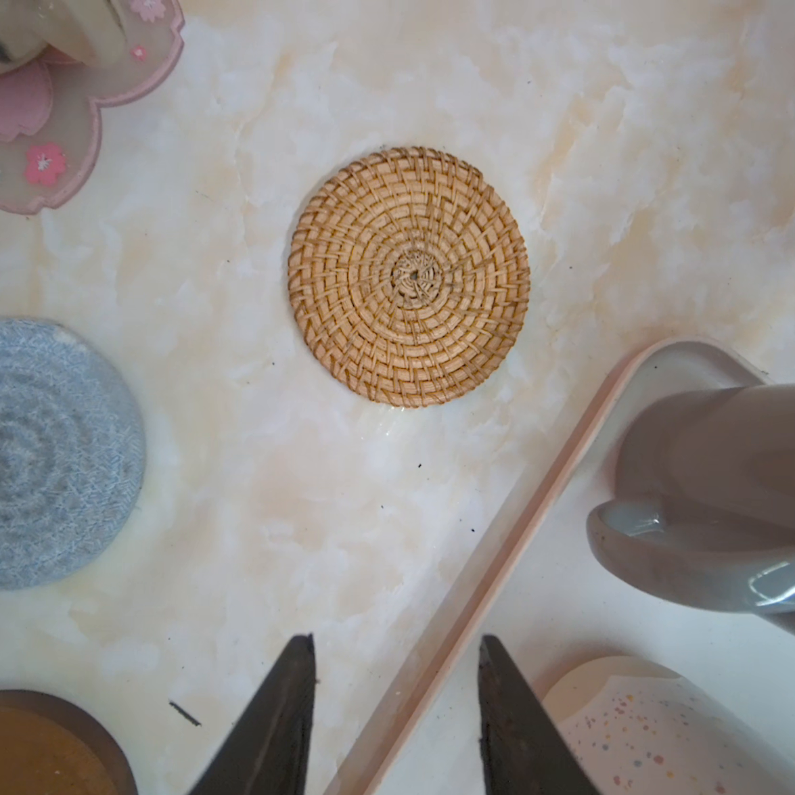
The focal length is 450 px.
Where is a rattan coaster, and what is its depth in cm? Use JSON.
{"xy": [406, 263], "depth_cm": 20.2}
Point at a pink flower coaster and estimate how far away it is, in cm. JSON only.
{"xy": [14, 128], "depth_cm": 19.5}
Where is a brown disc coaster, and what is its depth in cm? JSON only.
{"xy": [9, 751], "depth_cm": 18.1}
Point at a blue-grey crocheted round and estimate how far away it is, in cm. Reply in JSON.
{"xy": [5, 413], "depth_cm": 18.7}
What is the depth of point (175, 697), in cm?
19.5
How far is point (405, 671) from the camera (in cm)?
20.2
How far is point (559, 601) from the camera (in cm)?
20.5
